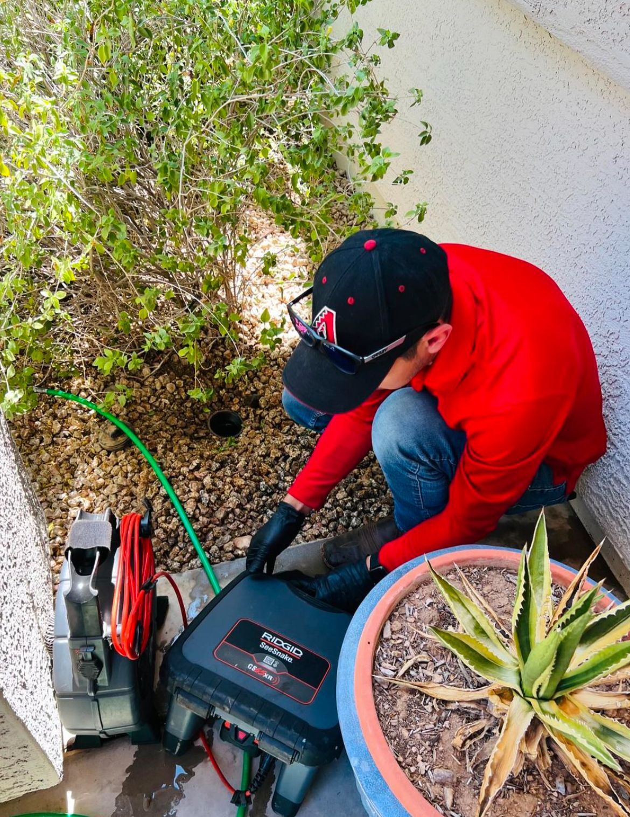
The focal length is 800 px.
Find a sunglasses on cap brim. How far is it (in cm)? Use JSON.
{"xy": [336, 350], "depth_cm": 100.1}
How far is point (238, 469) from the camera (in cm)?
152.3
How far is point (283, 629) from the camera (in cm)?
112.8
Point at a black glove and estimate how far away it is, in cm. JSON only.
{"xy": [343, 584], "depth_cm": 127.0}
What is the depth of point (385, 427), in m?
1.246
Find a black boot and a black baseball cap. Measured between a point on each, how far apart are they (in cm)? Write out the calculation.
Black boot: at (358, 543), depth: about 139.8 cm
Black baseball cap: at (368, 313), depth: about 96.9 cm
Difference in the image plane: about 35.2 cm
Depth difference = 139.8 - 96.9 = 42.9 cm
Straight-line distance = sqrt(difference in the image plane^2 + depth difference^2) = sqrt(35.2^2 + 42.9^2) = 55.5 cm
